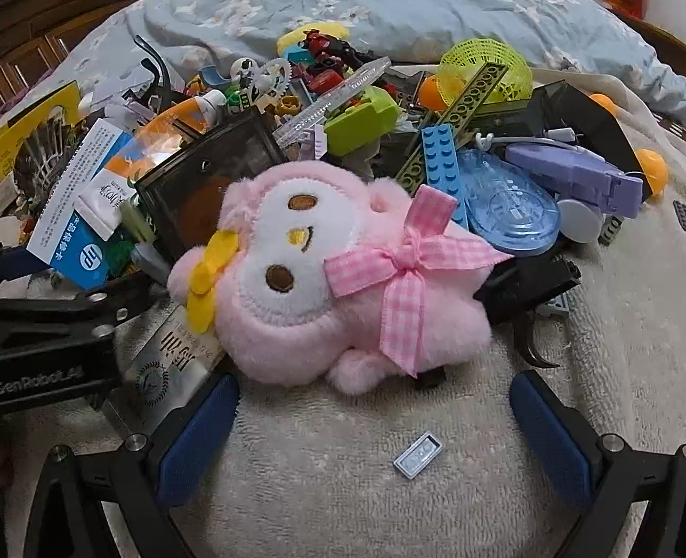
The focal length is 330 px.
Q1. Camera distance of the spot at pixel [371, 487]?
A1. The camera is 8.5 centimeters from the spot at pixel [371, 487].

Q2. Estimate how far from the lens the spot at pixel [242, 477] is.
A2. I'd estimate 8.8 centimeters.

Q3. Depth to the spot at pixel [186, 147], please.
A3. About 12.3 centimeters.

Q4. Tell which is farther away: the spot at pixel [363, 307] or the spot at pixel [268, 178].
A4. I'd go with the spot at pixel [268, 178].

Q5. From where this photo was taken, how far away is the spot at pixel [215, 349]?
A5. I'd estimate 11.4 centimeters.

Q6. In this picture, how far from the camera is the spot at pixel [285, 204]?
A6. I'd say 9.7 centimeters.

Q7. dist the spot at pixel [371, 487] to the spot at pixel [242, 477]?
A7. I get 4.1 centimeters.

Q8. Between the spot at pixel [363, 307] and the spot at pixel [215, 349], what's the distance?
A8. About 6.4 centimeters, straight-line.

